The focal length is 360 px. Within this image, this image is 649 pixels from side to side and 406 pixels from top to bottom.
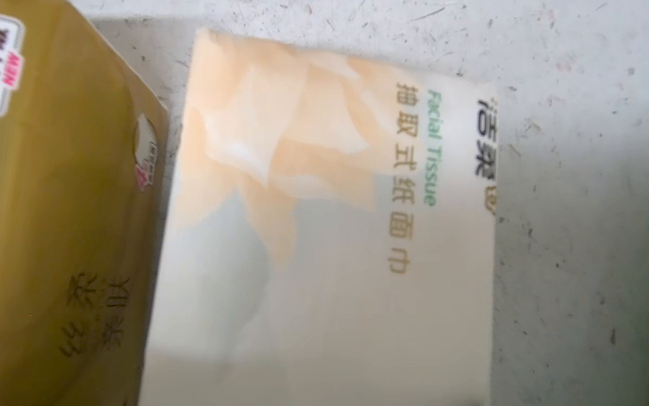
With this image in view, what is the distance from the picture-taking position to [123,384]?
0.405 feet

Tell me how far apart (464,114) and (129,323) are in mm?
132

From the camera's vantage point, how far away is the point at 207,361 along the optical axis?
8.3cm

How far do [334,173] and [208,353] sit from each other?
54 millimetres

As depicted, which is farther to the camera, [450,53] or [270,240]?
[450,53]

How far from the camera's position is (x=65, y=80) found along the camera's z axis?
0.315 ft

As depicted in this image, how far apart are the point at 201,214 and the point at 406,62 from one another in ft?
0.406

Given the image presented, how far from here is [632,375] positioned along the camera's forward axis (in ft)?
0.466

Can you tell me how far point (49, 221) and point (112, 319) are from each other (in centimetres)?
4.3

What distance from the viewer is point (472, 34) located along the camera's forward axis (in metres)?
0.177

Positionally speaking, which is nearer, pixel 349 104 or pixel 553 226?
pixel 349 104

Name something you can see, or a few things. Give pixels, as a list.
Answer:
- white tissue pack [319,254]

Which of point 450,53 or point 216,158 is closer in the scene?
point 216,158

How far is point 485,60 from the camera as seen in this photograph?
0.570ft

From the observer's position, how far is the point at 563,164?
163 millimetres

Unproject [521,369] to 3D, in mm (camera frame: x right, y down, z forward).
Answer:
(76, 61, 141)

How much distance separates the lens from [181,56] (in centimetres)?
17.0

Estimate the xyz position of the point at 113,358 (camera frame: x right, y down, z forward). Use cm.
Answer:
(-7.5, 5.2, 11.7)
